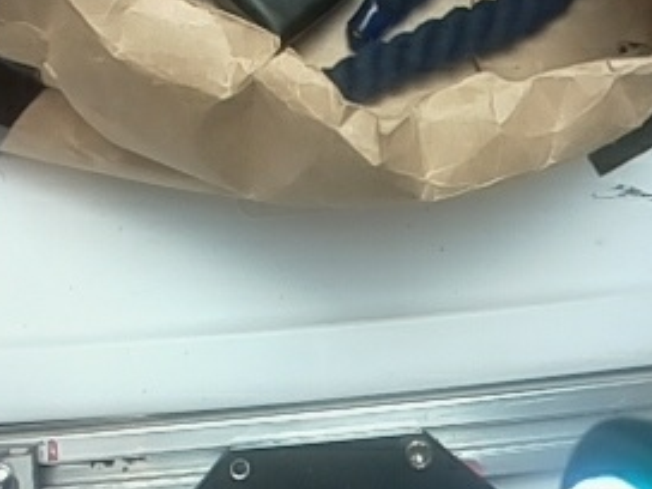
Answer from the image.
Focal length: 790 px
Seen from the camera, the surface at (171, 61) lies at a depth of 18.3 cm.
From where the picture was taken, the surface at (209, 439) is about 29.7 cm away.
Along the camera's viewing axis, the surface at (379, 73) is 26.9 cm out.
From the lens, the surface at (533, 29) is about 27.3 cm away.
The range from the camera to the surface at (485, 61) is 27.5 cm.
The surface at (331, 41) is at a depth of 27.7 cm.
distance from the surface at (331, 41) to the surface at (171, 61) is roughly 10.6 cm
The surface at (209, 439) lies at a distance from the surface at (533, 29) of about 18.7 cm.
